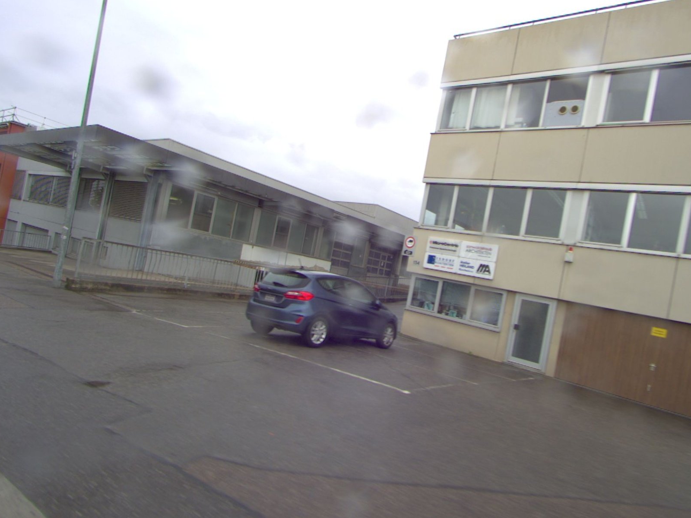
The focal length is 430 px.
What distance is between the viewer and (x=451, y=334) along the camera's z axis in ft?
44.5

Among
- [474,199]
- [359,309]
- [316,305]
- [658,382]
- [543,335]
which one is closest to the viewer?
[316,305]

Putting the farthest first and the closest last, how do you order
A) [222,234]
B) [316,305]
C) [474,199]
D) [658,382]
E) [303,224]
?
1. [303,224]
2. [222,234]
3. [474,199]
4. [658,382]
5. [316,305]

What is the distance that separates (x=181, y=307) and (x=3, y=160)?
31889mm

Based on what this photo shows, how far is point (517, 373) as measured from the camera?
1082 cm

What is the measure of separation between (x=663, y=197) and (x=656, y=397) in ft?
19.2

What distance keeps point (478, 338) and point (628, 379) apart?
4.08 metres

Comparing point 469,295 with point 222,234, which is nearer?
point 469,295

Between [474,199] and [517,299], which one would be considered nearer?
[517,299]

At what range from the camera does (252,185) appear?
20334 mm

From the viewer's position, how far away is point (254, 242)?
24.8m

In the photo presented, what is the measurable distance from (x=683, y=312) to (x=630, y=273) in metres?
1.43

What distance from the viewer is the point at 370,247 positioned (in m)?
33.4

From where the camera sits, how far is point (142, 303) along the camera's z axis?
11352mm

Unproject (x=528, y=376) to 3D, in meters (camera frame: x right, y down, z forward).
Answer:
(4.87, 2.99, 10.95)

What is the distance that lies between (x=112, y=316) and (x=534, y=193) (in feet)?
43.5

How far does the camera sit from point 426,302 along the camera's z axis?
51.3ft

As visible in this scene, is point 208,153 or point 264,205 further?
point 264,205

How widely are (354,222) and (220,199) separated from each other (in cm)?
795

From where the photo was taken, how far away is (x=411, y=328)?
1452 centimetres

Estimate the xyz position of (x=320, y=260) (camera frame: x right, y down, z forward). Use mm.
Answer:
(-1634, 113, 29027)

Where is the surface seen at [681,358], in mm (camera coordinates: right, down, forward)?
(8149, 2319, 9777)

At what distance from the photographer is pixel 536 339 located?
39.0 feet
